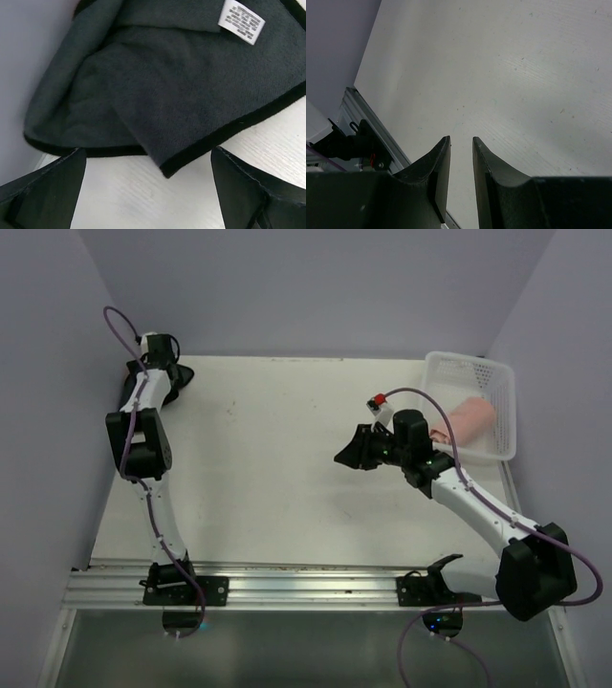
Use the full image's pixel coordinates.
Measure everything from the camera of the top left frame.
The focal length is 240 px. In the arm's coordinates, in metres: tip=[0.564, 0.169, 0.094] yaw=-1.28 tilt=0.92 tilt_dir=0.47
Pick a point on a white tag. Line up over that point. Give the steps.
White tag: pixel (241, 20)
Where the gripper would land: (163, 143)
Gap right in the picture ≈ 0.061 m
Gap up in the picture ≈ 0.092 m
Picture right, in the arm's axes = (cos(yaw), sin(yaw)) = (cos(-1.28), sin(-1.28)) = (0.287, -0.958)
Picture up, in the arm's axes = (-sin(yaw), cos(yaw)) = (0.958, 0.287)
Move = gap right × picture right + gap up × picture up = 0.061 × (0.287, -0.958) + 0.092 × (0.958, 0.287) = (0.106, -0.032) m
Goal = tip + move = (0.564, 0.169) + (0.106, -0.032) = (0.670, 0.137) m
Distance to move = √(0.106² + (-0.032)²) = 0.111 m
Lined up before moving (within 0.02 m)? 0.111 ≥ 0.02, so no
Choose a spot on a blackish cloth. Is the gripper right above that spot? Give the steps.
Blackish cloth: pixel (188, 79)
Where the gripper would land: (163, 143)
Gap right in the picture ≈ 0.020 m
Gap up in the picture ≈ 0.053 m
Picture right, in the arm's axes = (cos(yaw), sin(yaw)) = (cos(-1.28), sin(-1.28)) = (0.287, -0.958)
Picture up, in the arm's axes = (-sin(yaw), cos(yaw)) = (0.958, 0.287)
Move = gap right × picture right + gap up × picture up = 0.020 × (0.287, -0.958) + 0.053 × (0.958, 0.287) = (0.057, -0.004) m
Goal = tip + move = (0.564, 0.169) + (0.057, -0.004) = (0.621, 0.165) m
Distance to move = √(0.057² + (-0.004)²) = 0.057 m
Lined up (within 0.02 m)? 0.057 ≥ 0.02, so no
